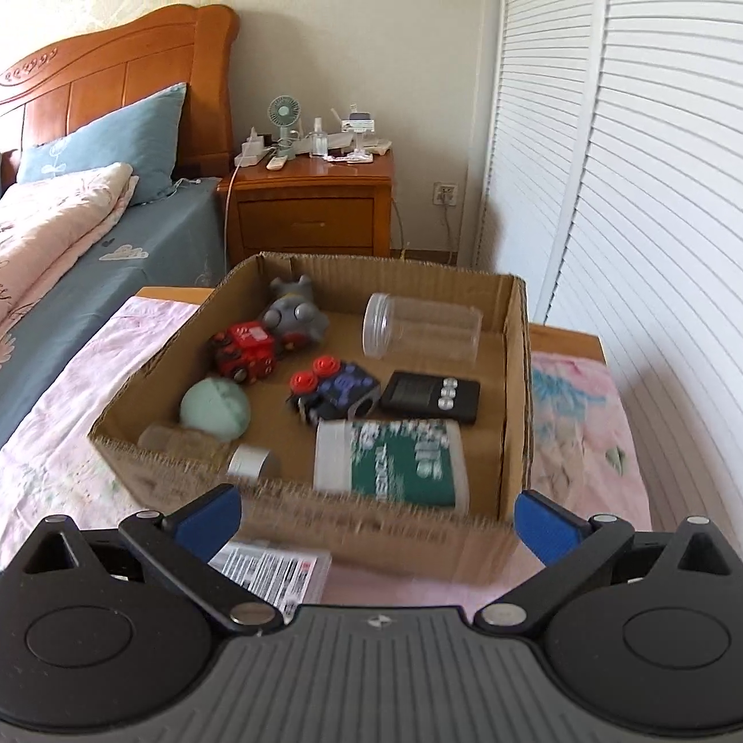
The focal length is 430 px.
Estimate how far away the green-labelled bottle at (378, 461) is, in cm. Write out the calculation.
Actual size ≈ 8.3 cm
Edges: (314, 456), (465, 468)
Size in pixels = sqrt((465 - 314)^2 + (468 - 456)^2) = 151 px
Distance from the camera = focal length * actual size / size in pixels = 430 * 8.3 / 151 = 23.6 cm
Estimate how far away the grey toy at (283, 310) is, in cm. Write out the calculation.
Actual size ≈ 4.7 cm
Edges: (264, 310), (320, 310)
Size in pixels = 320 - 264 = 56 px
Distance from the camera = focal length * actual size / size in pixels = 430 * 4.7 / 56 = 36.1 cm
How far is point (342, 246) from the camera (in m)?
1.148
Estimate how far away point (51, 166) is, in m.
0.892
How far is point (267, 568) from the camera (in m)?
0.221
